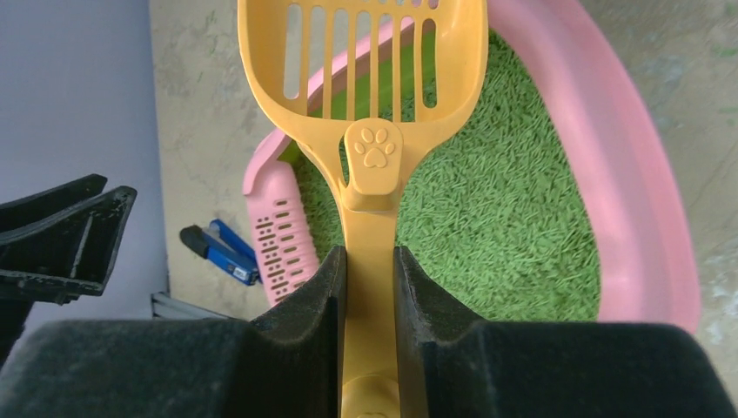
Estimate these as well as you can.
1. Work out how far point x=192, y=80 is from point x=638, y=147.
Options: 133.9 cm | 63.9 cm | 30.5 cm | 280.6 cm
63.9 cm
2. Which is at a greater distance from the camera, point x=479, y=23 or point x=70, y=59?
Options: point x=70, y=59 | point x=479, y=23
point x=70, y=59
3. Point x=111, y=128 from point x=84, y=70, distance?
Options: 2.2 cm | 4.7 cm | 10.4 cm
10.4 cm
